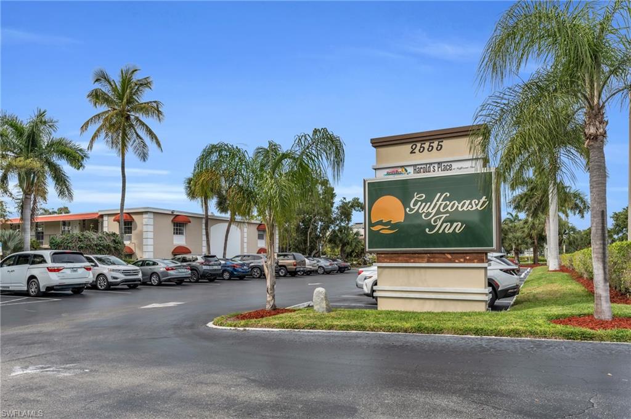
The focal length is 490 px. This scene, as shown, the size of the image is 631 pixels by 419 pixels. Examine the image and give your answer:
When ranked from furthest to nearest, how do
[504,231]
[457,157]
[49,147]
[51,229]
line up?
[504,231], [51,229], [49,147], [457,157]

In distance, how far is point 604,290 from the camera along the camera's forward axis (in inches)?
366

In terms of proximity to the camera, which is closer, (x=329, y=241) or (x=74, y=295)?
(x=74, y=295)

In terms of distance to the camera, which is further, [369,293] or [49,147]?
[49,147]

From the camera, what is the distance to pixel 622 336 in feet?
26.7

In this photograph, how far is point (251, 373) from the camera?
668 centimetres

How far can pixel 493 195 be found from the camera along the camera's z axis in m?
11.5

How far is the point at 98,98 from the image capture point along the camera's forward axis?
3138 cm

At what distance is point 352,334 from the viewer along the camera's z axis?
9.55 meters

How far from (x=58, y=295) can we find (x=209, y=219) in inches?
1055

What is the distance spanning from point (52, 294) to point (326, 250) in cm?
4010

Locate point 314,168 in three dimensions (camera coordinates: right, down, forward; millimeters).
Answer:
(-22, -1004, 11906)

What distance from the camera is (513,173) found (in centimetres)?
1027

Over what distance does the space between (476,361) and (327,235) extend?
154 ft

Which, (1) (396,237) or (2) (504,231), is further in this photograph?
(2) (504,231)

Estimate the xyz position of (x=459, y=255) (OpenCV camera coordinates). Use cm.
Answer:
(349, 112, 1188)

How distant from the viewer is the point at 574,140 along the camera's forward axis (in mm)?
10844

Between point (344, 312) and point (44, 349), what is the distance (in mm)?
6260

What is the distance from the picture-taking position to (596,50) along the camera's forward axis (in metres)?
9.34

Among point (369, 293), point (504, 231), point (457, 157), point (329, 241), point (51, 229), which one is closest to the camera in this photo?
point (457, 157)

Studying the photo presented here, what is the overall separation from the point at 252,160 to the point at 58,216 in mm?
38286

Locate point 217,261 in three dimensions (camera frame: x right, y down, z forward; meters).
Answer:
(-5.85, 3.08, 29.14)

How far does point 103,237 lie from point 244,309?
76.5 ft
